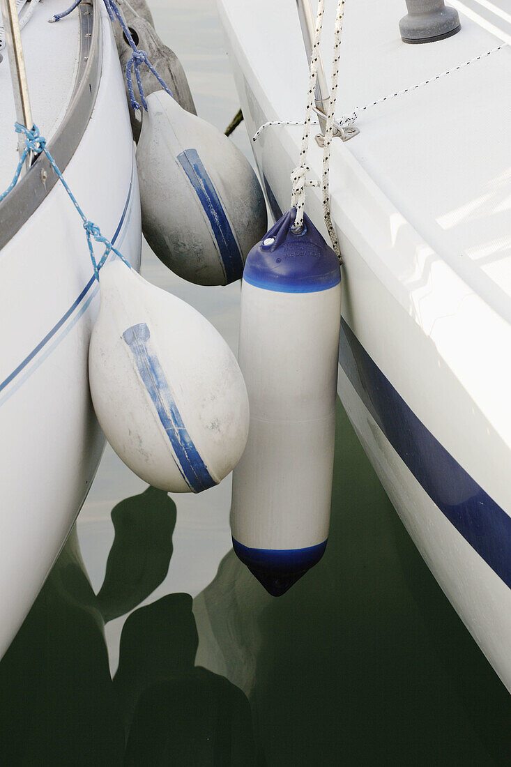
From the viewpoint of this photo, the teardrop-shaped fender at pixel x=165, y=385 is 186 centimetres away.
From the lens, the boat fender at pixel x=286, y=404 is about 204 centimetres away.
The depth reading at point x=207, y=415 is 188 centimetres.
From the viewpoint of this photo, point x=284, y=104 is 238 centimetres away.
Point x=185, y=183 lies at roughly 247 centimetres from the camera.
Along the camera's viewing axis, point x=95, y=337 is 191 centimetres out.
